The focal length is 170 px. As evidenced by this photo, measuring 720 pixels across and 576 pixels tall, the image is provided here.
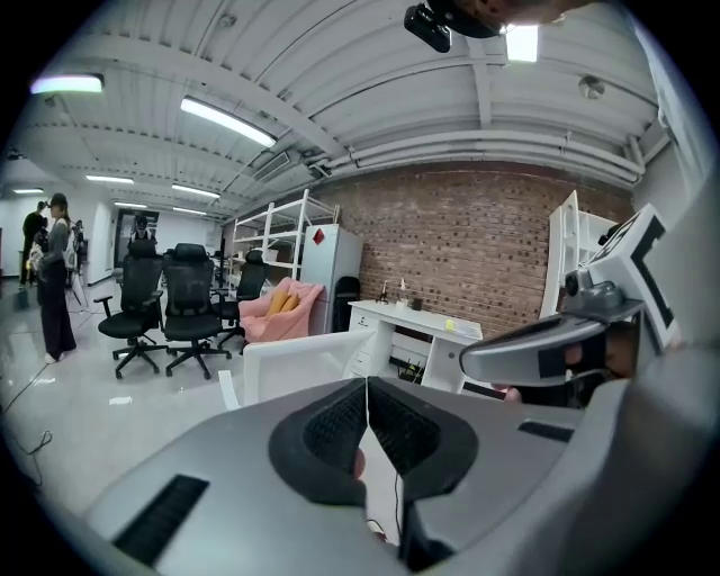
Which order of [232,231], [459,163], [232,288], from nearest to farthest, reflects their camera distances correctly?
[459,163]
[232,288]
[232,231]

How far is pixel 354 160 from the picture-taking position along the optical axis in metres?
1.984

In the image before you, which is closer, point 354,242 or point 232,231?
point 354,242

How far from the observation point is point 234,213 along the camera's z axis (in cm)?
486.2

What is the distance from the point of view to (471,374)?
11.4cm

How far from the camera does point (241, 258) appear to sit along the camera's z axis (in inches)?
127.71

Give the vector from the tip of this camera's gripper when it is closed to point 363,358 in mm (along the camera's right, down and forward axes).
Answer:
(-9, 628, 1528)

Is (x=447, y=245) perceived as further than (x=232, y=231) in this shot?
No

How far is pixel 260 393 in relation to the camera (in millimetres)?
446

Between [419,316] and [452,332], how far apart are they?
16.46 inches

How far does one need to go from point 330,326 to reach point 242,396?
1.122m

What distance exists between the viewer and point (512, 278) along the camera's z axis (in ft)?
4.482

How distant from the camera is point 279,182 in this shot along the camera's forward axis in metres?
2.858

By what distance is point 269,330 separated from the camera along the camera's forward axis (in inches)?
51.66

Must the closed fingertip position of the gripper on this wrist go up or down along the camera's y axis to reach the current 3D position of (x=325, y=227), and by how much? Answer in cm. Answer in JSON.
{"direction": "up", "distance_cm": 75.7}

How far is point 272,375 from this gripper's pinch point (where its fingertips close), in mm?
469

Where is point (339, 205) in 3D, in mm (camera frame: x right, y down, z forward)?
(-399, -1376, 2551)

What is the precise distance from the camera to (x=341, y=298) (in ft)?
6.377

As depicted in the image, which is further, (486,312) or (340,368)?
(486,312)

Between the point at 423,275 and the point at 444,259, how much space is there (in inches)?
11.59

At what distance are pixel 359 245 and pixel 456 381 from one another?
1.911m

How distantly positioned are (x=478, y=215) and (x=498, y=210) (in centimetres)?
22.5

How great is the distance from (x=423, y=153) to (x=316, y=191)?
2.058m

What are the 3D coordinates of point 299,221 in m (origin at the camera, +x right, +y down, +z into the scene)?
(-0.814, -0.884, 1.992)

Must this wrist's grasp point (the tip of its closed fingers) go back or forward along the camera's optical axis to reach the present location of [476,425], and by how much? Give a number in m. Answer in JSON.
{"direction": "back", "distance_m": 0.059}

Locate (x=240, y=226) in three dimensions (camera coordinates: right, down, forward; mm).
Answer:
(-3369, -1744, 3870)

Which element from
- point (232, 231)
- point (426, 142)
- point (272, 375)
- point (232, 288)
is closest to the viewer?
point (272, 375)
